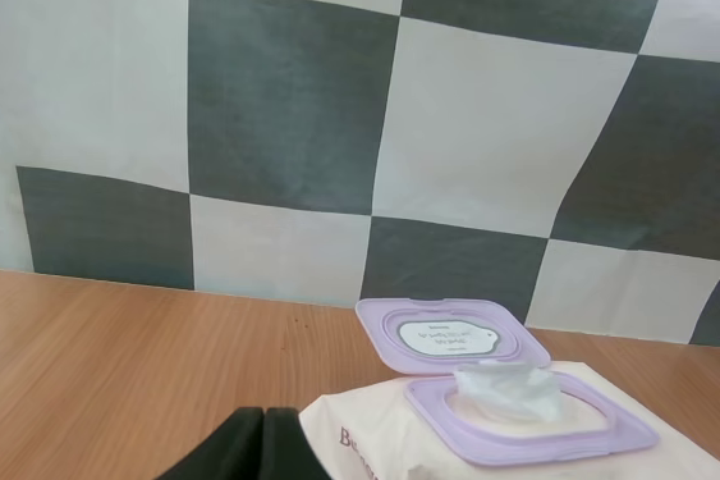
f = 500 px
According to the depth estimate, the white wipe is 22.3 cm from the camera.
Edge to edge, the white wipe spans 2.5 cm.
